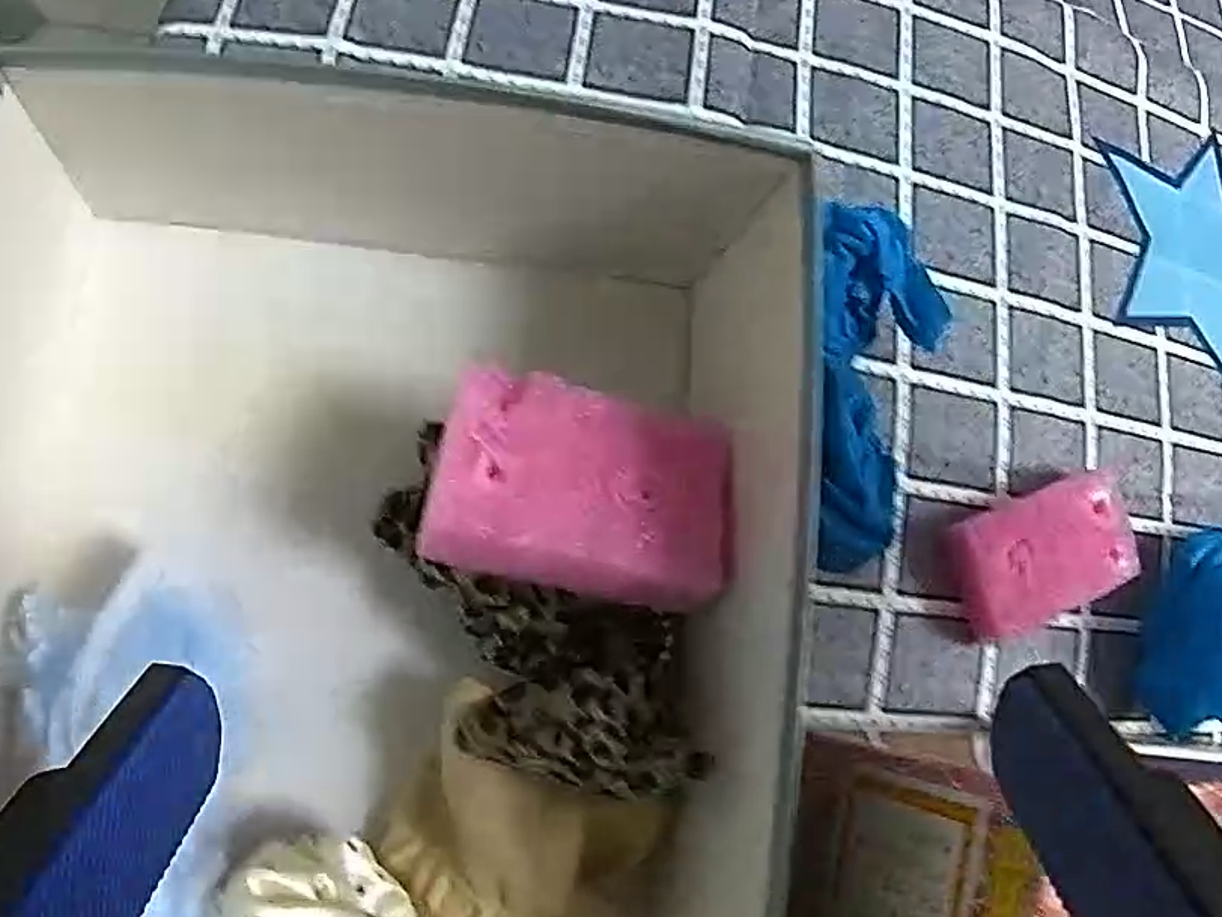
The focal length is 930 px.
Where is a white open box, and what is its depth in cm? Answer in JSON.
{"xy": [778, 435], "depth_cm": 20.6}
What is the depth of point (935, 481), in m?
0.302
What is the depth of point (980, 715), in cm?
28.9
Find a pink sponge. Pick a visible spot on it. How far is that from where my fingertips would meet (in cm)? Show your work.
Where the fingertips would meet: pixel (603, 650), depth ~ 13.1 cm
Pink sponge: pixel (577, 491), depth ~ 21.4 cm
Ahead = object depth - fingertip depth = 21.4 - 13.1 = 8.3 cm
Right of the fingertips ~ -0.6 cm
Down from the fingertips ~ -1.6 cm
Distance = sqrt(ahead**2 + right**2 + down**2) = sqrt(8.3**2 + (-0.6)**2 + (-1.6)**2) = 8.5 cm
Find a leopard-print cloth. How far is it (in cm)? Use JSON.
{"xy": [566, 676], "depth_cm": 23.2}
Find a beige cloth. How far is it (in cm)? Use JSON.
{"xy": [509, 843], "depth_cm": 21.3}
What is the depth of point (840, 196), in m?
0.319
